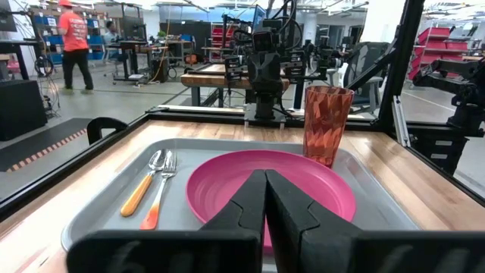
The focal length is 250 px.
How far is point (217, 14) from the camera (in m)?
5.07
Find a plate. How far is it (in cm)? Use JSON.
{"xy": [216, 180], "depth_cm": 42.4}
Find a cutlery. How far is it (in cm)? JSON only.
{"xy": [157, 160], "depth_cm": 48.7}
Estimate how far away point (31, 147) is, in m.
2.44
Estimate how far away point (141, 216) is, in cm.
35.5
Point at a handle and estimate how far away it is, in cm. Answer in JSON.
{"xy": [132, 203], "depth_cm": 37.0}
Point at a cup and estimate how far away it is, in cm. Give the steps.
Pixel: (329, 99)
Edge pixels: (304, 118), (343, 129)
Size in the image = sqrt((343 - 304)^2 + (129 - 118)^2) = 41 px
Real size ≈ 7.7 cm
Distance from the camera = focal length * real size / size in the image = 250 * 7.7 / 41 = 47.0 cm
